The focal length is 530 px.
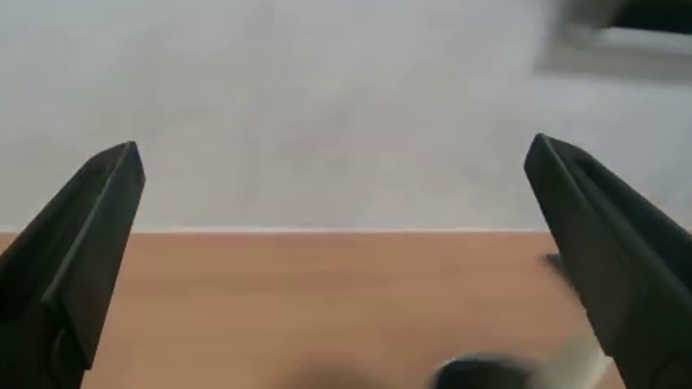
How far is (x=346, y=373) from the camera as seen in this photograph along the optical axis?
0.620 m

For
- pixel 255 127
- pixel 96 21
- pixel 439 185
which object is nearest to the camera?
pixel 96 21

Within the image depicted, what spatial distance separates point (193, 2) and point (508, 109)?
1.681 feet

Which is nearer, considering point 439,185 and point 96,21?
point 96,21

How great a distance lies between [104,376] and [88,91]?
36.6 centimetres

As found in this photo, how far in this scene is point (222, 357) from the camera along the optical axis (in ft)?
1.961

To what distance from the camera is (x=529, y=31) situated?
0.790 m

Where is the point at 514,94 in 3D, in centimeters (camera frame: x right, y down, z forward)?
(26.3, -15.8, 84.8)

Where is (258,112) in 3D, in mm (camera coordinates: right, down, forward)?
(-128, -119, 749)

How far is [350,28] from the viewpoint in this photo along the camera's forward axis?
0.715m

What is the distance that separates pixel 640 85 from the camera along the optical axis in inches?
35.66

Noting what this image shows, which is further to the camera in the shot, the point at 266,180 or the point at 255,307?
the point at 266,180

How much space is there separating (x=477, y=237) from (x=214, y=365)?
550 millimetres

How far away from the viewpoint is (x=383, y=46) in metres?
0.741

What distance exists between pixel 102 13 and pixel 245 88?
206 mm

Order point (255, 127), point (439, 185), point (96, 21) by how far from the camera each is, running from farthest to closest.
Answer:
point (439, 185), point (255, 127), point (96, 21)

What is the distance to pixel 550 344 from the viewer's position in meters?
0.756

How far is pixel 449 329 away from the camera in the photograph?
0.734 meters

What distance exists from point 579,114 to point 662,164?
254 millimetres

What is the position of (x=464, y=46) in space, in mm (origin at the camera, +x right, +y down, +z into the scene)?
(170, -217, 775)

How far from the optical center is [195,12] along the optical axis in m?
0.648

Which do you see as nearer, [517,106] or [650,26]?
[650,26]

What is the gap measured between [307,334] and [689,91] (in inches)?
30.97
